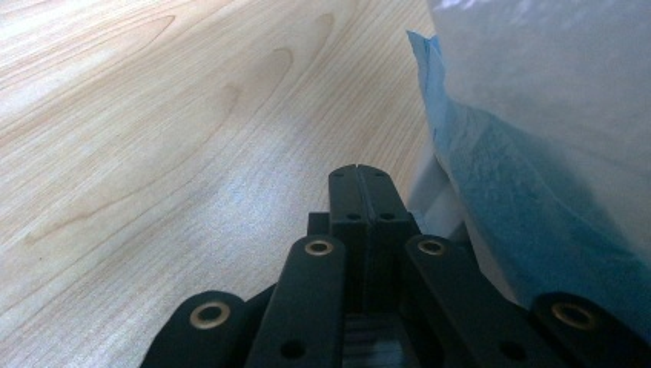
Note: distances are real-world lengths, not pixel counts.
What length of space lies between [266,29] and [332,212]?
0.478ft

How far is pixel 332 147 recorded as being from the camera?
146 mm

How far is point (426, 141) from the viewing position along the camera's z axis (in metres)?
0.158

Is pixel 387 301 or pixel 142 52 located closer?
pixel 387 301

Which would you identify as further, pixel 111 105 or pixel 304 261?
pixel 111 105

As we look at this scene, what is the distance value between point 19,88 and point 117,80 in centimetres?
3.6

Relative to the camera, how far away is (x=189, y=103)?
147 mm

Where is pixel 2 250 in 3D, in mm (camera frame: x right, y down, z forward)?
(-98, 20, 101)

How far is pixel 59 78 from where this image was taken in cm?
14.4

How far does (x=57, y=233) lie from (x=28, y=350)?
0.034m

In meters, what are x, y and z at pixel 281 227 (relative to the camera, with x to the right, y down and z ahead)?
(-0.016, 0.016, 0.120)

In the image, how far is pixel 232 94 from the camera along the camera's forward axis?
0.508ft

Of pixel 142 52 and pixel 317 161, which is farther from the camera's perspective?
pixel 142 52

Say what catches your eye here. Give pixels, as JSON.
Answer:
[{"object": "blue bag", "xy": [493, 175]}]

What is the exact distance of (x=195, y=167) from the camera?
129mm

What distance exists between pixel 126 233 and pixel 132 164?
0.029m

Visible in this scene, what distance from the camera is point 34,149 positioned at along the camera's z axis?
0.401 ft

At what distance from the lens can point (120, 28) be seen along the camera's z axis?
16.9 cm
